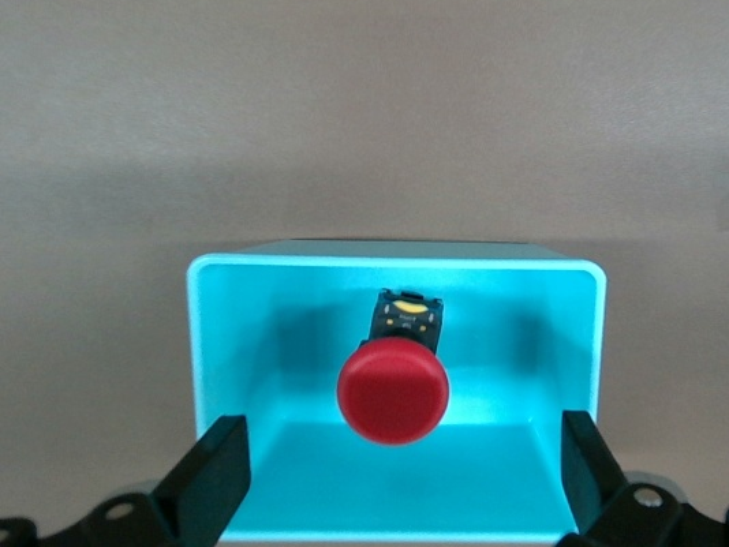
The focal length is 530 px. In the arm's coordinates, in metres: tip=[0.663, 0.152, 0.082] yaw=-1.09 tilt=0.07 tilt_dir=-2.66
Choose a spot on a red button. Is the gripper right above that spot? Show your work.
Red button: pixel (392, 389)
Spot straight below the gripper: (410, 406)
Gap right in the image: about -0.006 m
Gap up in the image: about 0.006 m
Image right, in the arm's axes = (cos(yaw), sin(yaw)) = (cos(-1.09), sin(-1.09)) = (0.462, -0.887)
Image up, in the arm's axes = (-sin(yaw), cos(yaw)) = (0.887, 0.462)
Move = gap right * image right + gap up * image up = -0.006 * (0.462, -0.887) + 0.006 * (0.887, 0.462) = (0.003, 0.008) m
Goal = tip + move = (0.663, 0.152) + (0.003, 0.008) = (0.666, 0.160) m
Length of the move = sqrt(0.003^2 + 0.008^2) = 0.009 m
Lined up (within 0.02 m)? 0.009 < 0.02, so yes
